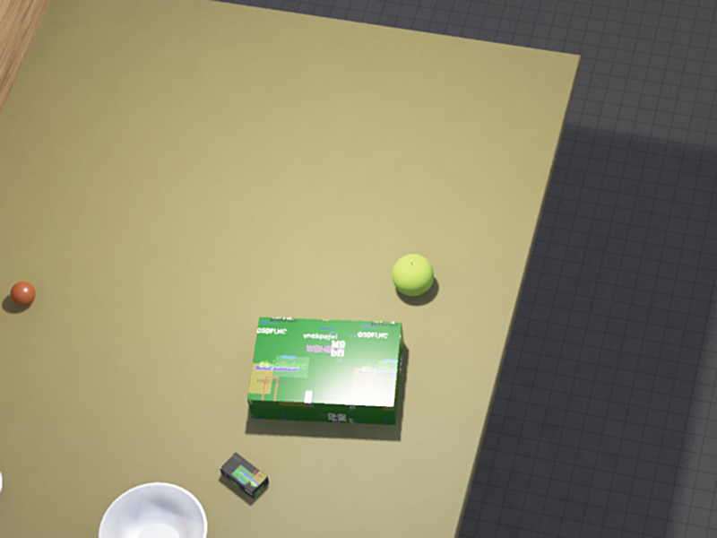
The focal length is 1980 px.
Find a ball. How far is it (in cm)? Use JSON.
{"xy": [22, 293], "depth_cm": 330.6}
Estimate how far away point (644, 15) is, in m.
4.577
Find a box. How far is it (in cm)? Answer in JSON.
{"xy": [326, 370], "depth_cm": 314.8}
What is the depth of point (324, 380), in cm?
313.8
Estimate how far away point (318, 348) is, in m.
3.173
